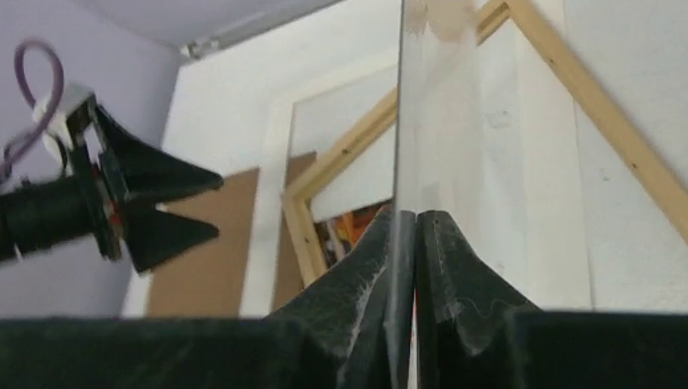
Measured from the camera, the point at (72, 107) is 53 centimeters away.
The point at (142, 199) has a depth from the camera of 48 centimeters.
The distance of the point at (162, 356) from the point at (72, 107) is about 55 centimeters.
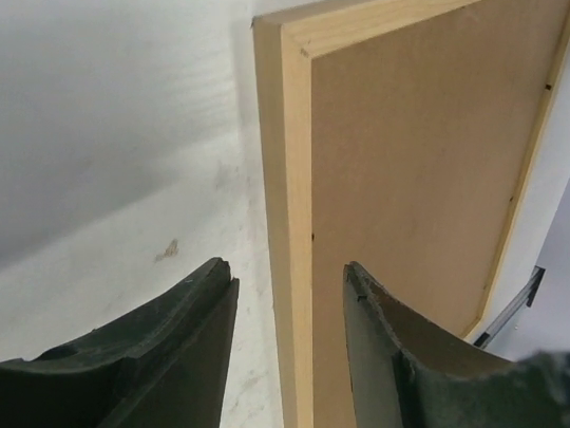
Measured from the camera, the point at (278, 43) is 16 centimeters away.
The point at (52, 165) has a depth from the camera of 14 centimeters.
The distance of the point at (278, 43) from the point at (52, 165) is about 9 centimeters.
